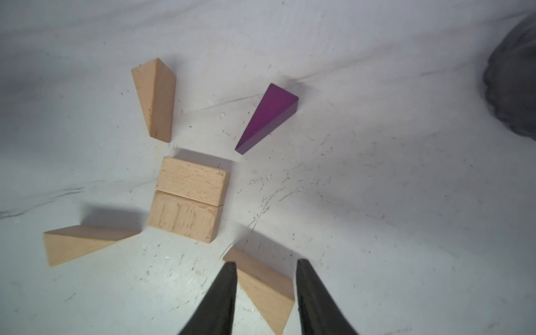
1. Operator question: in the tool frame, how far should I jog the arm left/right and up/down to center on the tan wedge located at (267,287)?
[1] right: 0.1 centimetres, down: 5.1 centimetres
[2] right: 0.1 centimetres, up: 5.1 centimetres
1
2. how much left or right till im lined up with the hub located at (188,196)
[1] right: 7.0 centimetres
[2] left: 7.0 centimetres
2
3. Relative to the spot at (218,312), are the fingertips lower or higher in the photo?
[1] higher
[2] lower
1
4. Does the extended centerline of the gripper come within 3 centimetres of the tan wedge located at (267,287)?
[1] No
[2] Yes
1
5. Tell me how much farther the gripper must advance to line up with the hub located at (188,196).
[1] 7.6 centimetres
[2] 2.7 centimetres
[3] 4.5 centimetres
1
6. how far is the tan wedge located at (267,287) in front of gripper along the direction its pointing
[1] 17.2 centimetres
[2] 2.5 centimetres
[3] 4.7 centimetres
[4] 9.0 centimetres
2
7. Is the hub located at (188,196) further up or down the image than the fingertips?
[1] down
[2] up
2
